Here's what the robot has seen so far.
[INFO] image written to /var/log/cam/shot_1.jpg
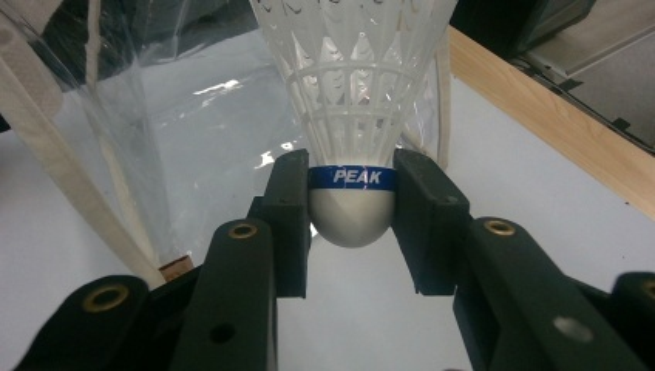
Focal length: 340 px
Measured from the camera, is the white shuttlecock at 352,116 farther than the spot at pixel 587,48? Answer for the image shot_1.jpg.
no
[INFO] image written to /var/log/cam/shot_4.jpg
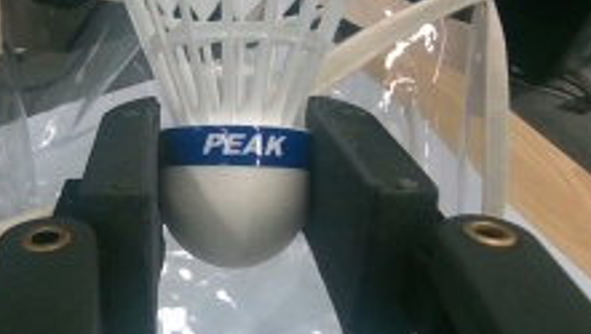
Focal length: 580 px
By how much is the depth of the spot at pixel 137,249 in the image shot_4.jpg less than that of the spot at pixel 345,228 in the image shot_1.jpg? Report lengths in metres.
0.020 m
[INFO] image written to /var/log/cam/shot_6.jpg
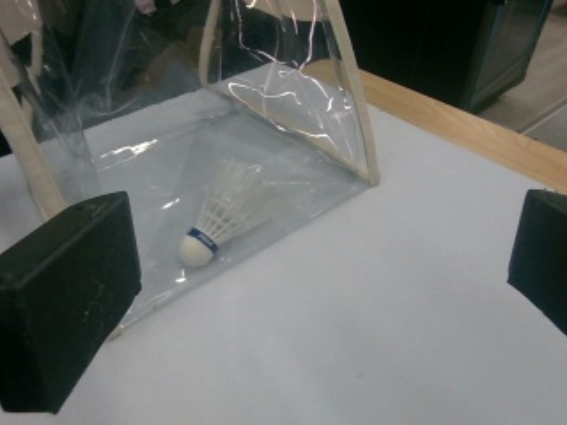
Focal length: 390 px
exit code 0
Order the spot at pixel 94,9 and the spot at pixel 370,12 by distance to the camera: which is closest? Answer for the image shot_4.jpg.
the spot at pixel 94,9
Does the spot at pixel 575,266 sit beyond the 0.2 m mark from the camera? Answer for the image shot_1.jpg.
yes
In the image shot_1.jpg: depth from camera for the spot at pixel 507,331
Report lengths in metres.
roughly 0.056 m
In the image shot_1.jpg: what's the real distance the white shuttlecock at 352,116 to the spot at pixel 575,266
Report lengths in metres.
roughly 0.252 m
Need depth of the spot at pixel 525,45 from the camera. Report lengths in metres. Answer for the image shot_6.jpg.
roughly 1.697 m
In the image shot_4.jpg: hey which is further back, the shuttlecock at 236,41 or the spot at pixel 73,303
the shuttlecock at 236,41
